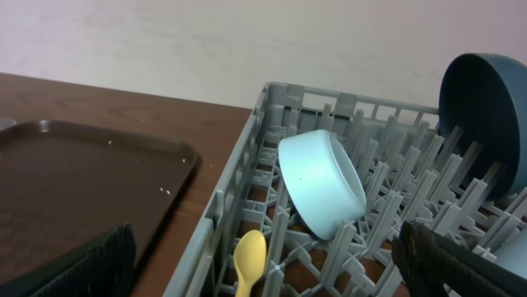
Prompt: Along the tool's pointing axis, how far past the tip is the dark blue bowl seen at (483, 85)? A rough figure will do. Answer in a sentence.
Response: Along the gripper's pointing direction, the dark blue bowl seen at (483, 85) lies ahead of the fingertips by 31cm.

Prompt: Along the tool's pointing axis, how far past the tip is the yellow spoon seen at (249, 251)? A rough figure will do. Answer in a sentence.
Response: Along the gripper's pointing direction, the yellow spoon seen at (249, 251) lies ahead of the fingertips by 12cm.

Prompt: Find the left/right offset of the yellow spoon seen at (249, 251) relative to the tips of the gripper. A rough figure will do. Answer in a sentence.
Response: Laterally, the yellow spoon seen at (249, 251) lies away from the gripper tips by 1cm to the left.

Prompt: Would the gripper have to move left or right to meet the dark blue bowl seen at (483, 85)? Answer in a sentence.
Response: The dark blue bowl seen at (483, 85) is positioned to the gripper's right.

